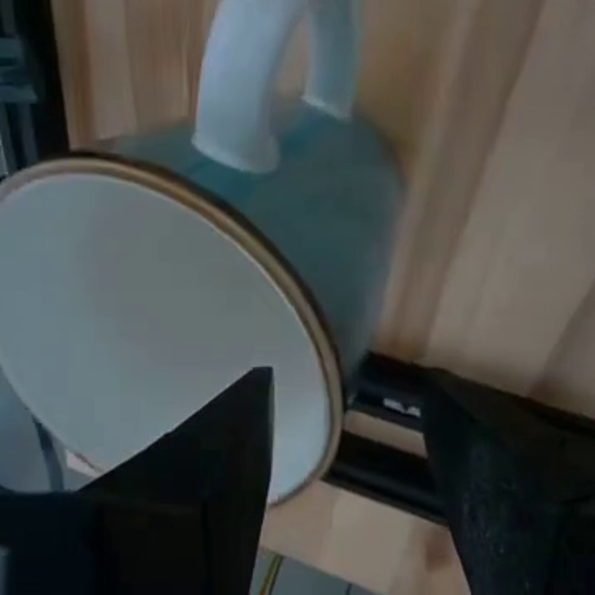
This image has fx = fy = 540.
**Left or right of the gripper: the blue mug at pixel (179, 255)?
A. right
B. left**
B

